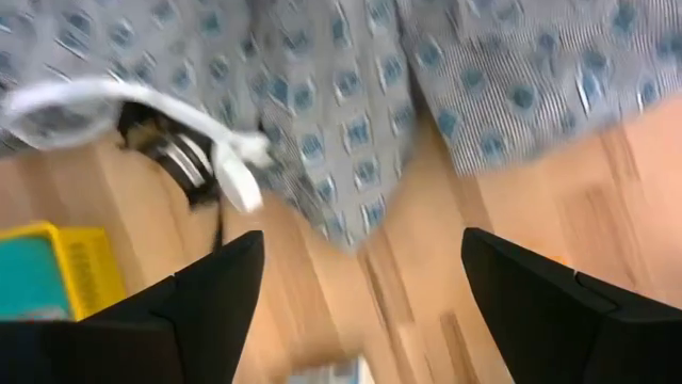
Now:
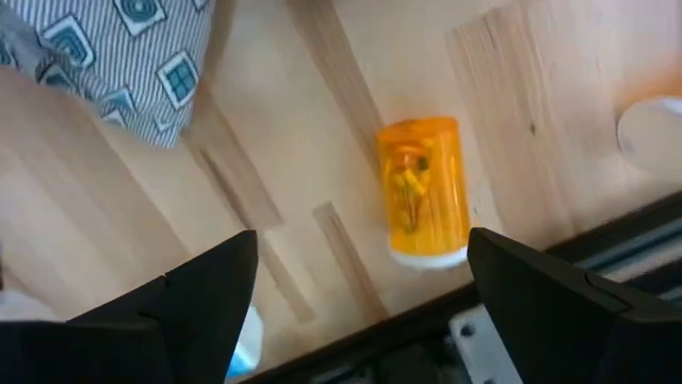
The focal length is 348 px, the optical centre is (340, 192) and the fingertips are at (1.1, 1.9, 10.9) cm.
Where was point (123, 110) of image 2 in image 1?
[334, 228]
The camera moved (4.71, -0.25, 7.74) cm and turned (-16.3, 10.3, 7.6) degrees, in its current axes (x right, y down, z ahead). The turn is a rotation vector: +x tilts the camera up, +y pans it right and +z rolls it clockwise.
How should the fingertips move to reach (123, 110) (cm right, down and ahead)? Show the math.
Same point in image 1: (334, 228)
Lens distortion: small
Without the rotation = (334, 228) rotated by (16.3, -10.3, -7.6) degrees = (268, 133)
Shift in x = 268 − 123 = 145 px
Pixels from centre = 268 − 340 = -72 px
Depth = (focal length × move right − pixels from centre × move ahead) ÷ shift = (348 × 4.71 − (-72) × 7.74) ÷ 145 = (1639.08 − (-557.28)) ÷ 145 = 2196.36 ÷ 145 = 15.1 cm
Right of the camera = (x − centre x) × depth ÷ focal length = (123 − 340) × 15.1 ÷ 348 = -9.4 cm
Down from the camera = (y − centre y) × depth ÷ focal length = (110 − 192) × 15.1 ÷ 348 = -3.6 cm
From the fingertips = (right, down, depth) − fingertips = (-9.4, -3.6, 15.1) − (1.1, 1.9, 10.9) = (-10.5, -5.5, 4.2) cm
Between the fingers? no
